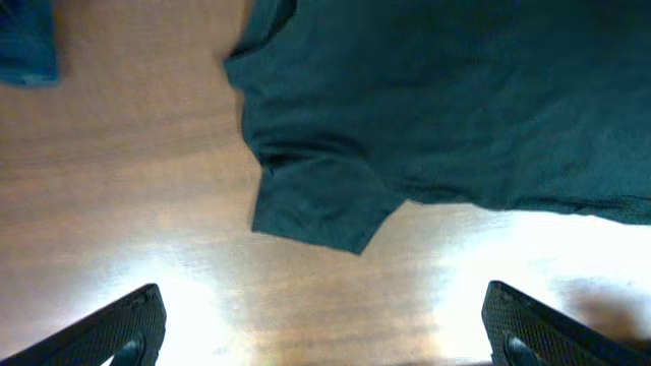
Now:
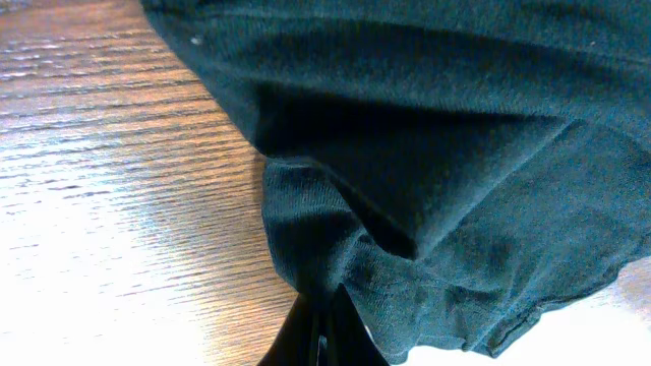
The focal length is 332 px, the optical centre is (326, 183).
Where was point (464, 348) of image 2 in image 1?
[341, 246]
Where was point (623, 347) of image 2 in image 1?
[450, 277]
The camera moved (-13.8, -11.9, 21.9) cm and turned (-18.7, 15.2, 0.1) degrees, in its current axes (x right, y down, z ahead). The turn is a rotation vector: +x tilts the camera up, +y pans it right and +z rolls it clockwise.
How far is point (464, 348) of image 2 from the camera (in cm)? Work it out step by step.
In image 1: (341, 246)
Lens distortion: small
With the camera's turn undone = (341, 246) rotated by (18.7, -15.2, -0.1) degrees = (251, 136)
Disparity in x = 251 − 464 = -213 px
Pixels from centre = 251 − 326 = -75 px
Depth = (focal length × move right − pixels from centre × move ahead) ÷ disparity = (332 × (-13.8) − (-75) × 21.9) ÷ (-213) = (-4581.6 − (-1642.5)) ÷ (-213) = -2939.1 ÷ (-213) = 13.8 cm
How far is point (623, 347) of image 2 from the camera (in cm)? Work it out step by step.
In image 1: (450, 277)
Lens distortion: small
With the camera's turn undone = (450, 277) rotated by (18.7, -15.2, -0.1) degrees = (354, 163)
Disparity in x = 354 − 623 = -269 px
Pixels from centre = 354 − 326 = 28 px
Depth = (focal length × move right − pixels from centre × move ahead) ÷ disparity = (332 × (-13.8) − 28 × 21.9) ÷ (-269) = (-4581.6 − 613.2) ÷ (-269) = -5194.8 ÷ (-269) = 19.3 cm
